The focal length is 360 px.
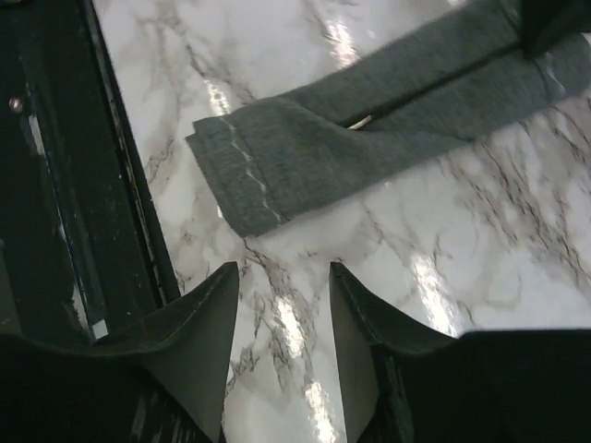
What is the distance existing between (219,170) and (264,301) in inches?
4.03

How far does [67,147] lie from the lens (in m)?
0.30

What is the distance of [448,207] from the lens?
25.3 cm

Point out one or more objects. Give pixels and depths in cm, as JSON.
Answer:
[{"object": "long narrow dark grey case", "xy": [369, 138], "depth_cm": 23.5}]

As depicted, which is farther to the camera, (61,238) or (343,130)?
(61,238)

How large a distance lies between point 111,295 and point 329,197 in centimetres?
19.4

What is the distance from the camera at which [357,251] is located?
0.858ft

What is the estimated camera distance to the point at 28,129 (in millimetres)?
305

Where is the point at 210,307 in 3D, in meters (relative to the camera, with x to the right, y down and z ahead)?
(-0.024, 0.023, 0.099)

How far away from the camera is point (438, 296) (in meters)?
0.25

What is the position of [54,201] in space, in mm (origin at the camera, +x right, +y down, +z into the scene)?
(-204, -18, 300)

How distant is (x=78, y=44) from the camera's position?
0.996 feet

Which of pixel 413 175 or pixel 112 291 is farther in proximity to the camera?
pixel 112 291

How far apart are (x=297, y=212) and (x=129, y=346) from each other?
18.4cm

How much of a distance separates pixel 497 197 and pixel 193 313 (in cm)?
22.9

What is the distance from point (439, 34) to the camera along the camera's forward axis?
0.769 ft

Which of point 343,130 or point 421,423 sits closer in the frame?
point 421,423

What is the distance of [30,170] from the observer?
0.30 m
